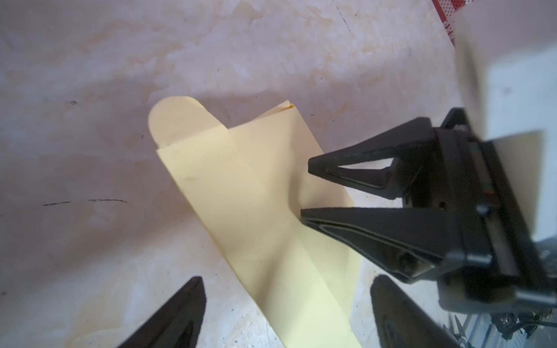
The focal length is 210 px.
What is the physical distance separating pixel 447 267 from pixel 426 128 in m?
0.07

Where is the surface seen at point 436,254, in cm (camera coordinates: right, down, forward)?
(6.9, 3.2, 8.9)

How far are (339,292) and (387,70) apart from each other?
35.2 centimetres

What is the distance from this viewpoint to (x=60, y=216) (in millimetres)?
160

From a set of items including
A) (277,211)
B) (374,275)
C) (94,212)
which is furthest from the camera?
(374,275)

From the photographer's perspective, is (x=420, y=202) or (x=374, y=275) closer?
(x=420, y=202)

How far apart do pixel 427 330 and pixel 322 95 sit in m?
0.26

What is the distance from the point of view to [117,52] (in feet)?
0.63

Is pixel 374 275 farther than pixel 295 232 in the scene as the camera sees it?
Yes

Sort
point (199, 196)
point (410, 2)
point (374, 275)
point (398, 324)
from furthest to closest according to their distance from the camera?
point (410, 2)
point (374, 275)
point (199, 196)
point (398, 324)

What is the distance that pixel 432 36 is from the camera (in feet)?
1.47

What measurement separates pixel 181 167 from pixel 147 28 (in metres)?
0.18

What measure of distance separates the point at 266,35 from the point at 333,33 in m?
0.12

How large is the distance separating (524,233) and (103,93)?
0.28 metres

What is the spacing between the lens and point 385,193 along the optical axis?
6.46 inches

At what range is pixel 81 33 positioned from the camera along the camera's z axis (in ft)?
0.61

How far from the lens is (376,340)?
0.25 meters

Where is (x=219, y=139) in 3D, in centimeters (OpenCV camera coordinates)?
(-3.3, -1.8, 12.4)

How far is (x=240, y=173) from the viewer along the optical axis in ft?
0.41

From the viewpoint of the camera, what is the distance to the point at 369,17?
1.185 ft

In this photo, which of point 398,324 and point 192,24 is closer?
point 398,324

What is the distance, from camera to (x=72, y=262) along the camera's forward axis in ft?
0.52

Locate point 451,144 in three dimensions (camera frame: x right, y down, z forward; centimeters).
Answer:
(9.6, -1.5, 11.2)
